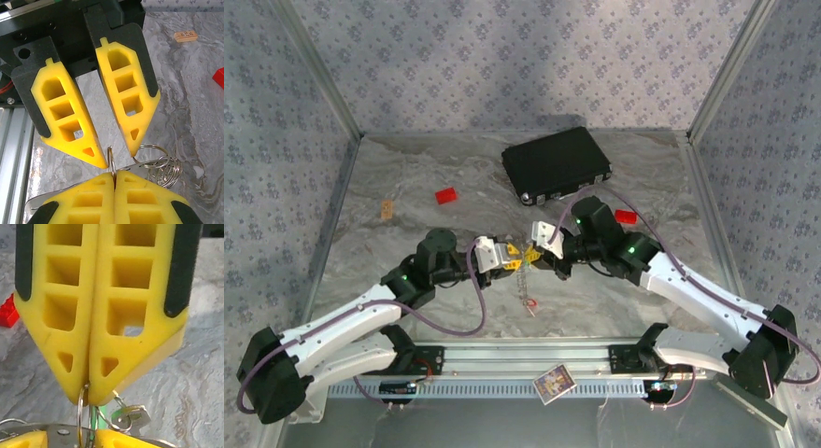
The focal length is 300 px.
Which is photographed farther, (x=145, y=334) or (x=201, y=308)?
(x=201, y=308)

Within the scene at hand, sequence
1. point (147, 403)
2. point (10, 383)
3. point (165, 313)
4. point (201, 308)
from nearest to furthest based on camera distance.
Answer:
point (165, 313), point (147, 403), point (10, 383), point (201, 308)

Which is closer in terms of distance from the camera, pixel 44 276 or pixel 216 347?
pixel 44 276

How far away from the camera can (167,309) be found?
0.263 feet

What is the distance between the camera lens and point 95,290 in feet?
0.275

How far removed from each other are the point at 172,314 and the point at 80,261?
0.028 metres

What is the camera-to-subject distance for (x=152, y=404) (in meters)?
0.345

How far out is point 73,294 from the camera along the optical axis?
0.085 meters

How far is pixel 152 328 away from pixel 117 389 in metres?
0.021

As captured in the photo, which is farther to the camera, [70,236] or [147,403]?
[147,403]

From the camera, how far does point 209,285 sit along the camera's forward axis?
484 millimetres

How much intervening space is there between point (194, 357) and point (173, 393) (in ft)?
0.202

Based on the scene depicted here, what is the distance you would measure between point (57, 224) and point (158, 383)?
0.300 meters

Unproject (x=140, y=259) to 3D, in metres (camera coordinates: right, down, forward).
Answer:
(0.007, -0.020, 0.080)

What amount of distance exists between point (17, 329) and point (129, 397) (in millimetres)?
220

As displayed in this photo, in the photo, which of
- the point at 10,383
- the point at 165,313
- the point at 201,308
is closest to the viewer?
the point at 165,313

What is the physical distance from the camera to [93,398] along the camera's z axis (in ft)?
0.289

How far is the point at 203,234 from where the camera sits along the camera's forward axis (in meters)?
0.130

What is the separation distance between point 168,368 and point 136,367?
302mm

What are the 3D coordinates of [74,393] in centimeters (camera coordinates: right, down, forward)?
(-1.1, 1.7, 8.9)

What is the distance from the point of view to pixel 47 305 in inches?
3.50

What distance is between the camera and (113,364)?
0.088m

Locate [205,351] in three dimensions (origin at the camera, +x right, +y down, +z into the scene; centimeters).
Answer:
(11.3, 1.9, 39.2)
